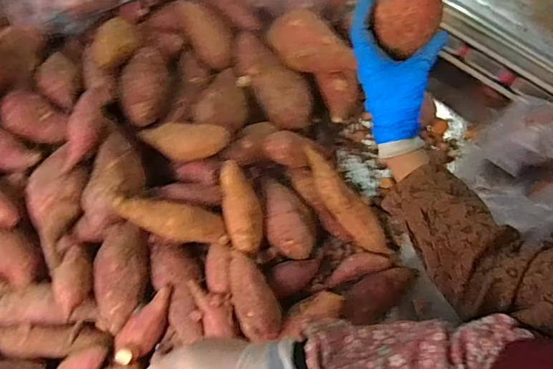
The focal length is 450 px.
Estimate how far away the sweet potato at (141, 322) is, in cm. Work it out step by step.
Edges: (171, 287), (115, 362)
Actual size ≈ 12.5 cm
Size in pixels = √((171 − 115)² + (362 − 287)²) = 94 px
Depth = focal length × actual size / size in pixels = 450 × 12.5 / 94 = 59.8 cm
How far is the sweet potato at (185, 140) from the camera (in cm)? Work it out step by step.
Edges: (139, 137), (230, 141)
Actual size ≈ 13.3 cm
Size in pixels = √((230 − 139)² + (141 − 137)²) = 91 px
Depth = focal length × actual size / size in pixels = 450 × 13.3 / 91 = 65.8 cm
